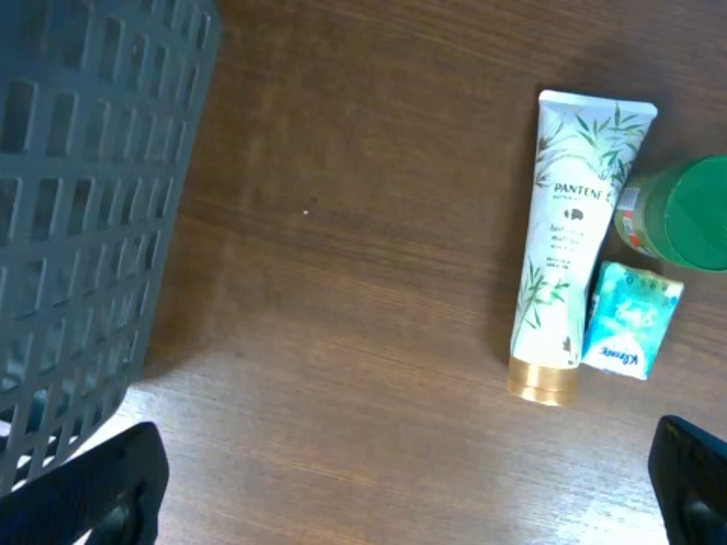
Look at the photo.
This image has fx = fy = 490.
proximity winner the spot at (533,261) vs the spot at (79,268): the spot at (79,268)
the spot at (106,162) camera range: 25.7 cm
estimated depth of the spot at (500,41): 33.6 cm
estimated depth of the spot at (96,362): 32.5 cm
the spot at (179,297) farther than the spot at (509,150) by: 5.3 cm
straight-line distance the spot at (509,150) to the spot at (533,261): 8.4 cm
